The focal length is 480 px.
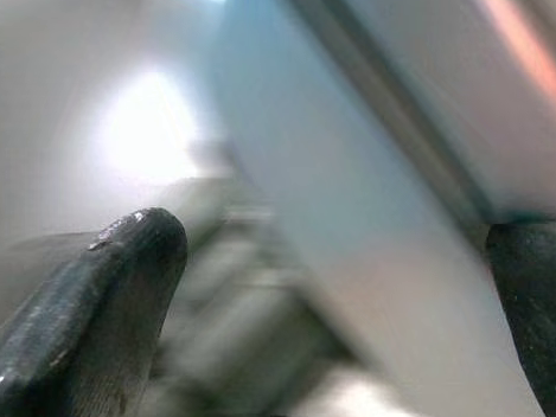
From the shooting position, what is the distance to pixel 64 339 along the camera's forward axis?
6.2cm

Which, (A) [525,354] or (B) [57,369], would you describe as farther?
(A) [525,354]

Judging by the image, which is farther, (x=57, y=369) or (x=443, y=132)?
(x=443, y=132)

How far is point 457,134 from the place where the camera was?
0.091 m

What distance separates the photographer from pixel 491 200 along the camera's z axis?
9.3 centimetres

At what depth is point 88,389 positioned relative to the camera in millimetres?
65

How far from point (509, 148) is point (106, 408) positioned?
7.9 cm

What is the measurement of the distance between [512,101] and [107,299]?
0.243 feet

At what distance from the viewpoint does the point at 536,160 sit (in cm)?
8.4

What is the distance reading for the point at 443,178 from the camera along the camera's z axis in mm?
98

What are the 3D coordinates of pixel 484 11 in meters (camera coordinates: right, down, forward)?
(0.035, -0.033, 0.078)

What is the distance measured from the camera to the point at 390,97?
0.316ft

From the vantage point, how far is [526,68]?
79 millimetres

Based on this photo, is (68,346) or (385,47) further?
(385,47)

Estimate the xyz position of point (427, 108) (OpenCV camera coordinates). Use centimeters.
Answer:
(2.9, -2.0, 9.2)

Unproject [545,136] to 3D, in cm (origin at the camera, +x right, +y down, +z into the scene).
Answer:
(4.8, -1.3, 8.2)

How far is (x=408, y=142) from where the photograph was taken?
99mm

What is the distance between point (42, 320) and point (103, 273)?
11 millimetres

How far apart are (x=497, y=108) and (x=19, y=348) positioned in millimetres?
83

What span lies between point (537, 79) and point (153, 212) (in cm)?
7.5
